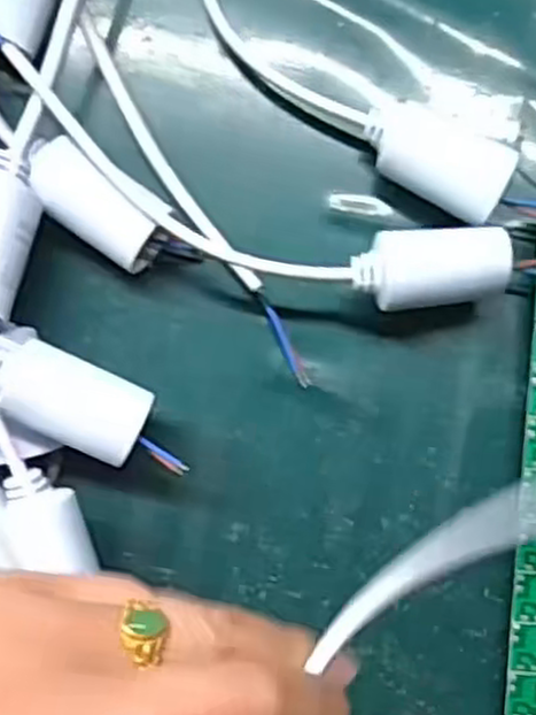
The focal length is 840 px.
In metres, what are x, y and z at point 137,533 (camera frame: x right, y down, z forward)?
(-0.049, 0.066, 0.313)

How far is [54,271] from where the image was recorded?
1.049 ft

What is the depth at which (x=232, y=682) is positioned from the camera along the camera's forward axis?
14.8 centimetres

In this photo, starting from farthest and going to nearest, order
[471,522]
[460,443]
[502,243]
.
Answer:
1. [460,443]
2. [502,243]
3. [471,522]

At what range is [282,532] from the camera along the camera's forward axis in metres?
0.312

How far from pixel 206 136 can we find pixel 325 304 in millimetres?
71

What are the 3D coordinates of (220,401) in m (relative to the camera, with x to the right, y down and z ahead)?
(-0.017, 0.017, 0.313)

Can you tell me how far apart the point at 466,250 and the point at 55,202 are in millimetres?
136

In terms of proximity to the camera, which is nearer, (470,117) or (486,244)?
(486,244)

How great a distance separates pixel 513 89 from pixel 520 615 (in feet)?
0.631

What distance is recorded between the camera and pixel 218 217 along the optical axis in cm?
31.1

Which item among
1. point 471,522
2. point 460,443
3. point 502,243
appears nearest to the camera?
point 471,522

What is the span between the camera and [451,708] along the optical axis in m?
0.305

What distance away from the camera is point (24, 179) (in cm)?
29.4

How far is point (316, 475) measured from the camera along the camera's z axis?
312 millimetres

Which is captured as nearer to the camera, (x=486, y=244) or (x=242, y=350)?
(x=486, y=244)

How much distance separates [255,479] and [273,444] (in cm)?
1.5

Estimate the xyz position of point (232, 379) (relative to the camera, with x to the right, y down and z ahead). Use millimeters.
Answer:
(-13, 9, 313)

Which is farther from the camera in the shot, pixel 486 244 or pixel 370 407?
pixel 370 407

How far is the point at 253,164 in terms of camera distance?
31.6 centimetres

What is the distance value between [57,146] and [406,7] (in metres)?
0.132

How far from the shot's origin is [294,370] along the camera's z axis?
31.2 cm
